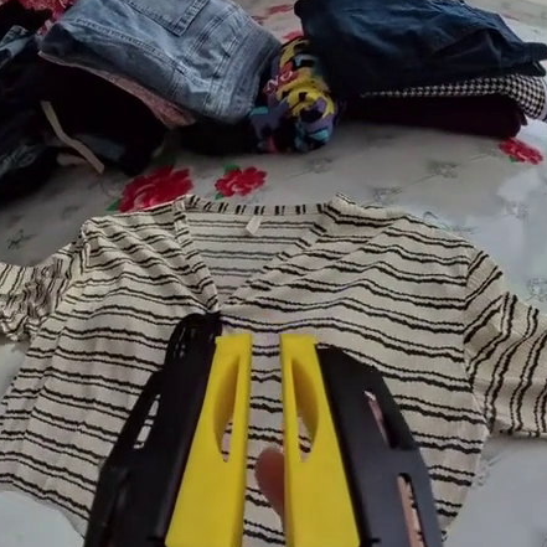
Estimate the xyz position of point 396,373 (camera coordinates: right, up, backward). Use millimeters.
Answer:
(110, -85, -288)

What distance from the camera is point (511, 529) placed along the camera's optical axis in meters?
0.194

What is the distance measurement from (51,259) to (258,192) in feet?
1.140

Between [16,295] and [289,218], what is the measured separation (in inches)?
17.43

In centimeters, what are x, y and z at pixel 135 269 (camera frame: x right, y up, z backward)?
(-17.4, 0.9, -42.4)

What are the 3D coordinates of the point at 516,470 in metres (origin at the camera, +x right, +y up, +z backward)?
(0.212, -0.153, -0.223)

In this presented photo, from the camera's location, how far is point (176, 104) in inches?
19.69

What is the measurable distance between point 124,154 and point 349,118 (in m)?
0.388

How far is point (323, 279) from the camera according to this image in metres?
0.362

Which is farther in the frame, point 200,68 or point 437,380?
point 200,68

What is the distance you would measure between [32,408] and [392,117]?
66.8 cm

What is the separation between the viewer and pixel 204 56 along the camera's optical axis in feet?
1.579

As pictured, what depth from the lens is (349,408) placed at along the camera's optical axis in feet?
0.266

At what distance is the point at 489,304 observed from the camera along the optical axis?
288 millimetres

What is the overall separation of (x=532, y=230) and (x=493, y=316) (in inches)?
7.30

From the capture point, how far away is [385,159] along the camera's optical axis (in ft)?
1.609

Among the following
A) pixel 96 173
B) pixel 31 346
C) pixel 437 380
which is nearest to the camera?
pixel 437 380

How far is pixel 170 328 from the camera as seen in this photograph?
0.357m

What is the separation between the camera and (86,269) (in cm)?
46.4

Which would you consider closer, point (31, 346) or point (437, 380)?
point (437, 380)

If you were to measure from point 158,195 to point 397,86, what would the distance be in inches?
15.38

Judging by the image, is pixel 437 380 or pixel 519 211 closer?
pixel 437 380

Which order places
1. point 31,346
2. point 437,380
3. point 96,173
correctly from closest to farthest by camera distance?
1. point 437,380
2. point 31,346
3. point 96,173
